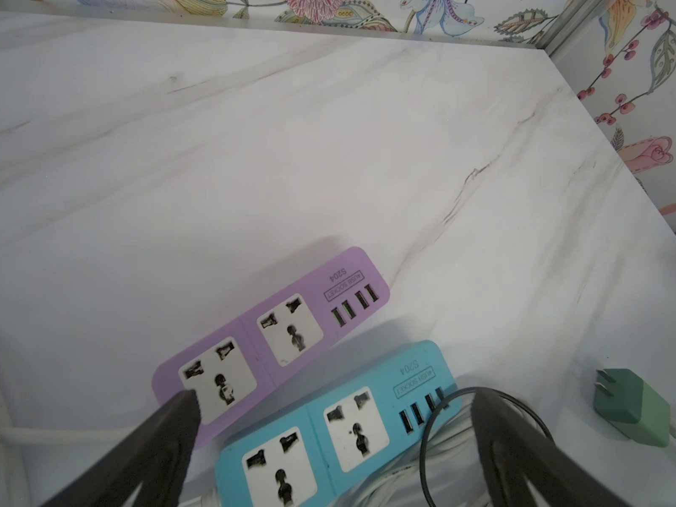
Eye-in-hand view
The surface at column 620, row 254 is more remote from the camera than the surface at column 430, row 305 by 0.095m.
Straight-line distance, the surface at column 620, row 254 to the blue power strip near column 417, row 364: 0.331m.
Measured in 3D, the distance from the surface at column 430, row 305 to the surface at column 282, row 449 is 0.157m.
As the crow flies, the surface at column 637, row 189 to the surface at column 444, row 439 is 0.462m.
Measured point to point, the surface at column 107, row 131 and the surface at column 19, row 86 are 0.076m apart.
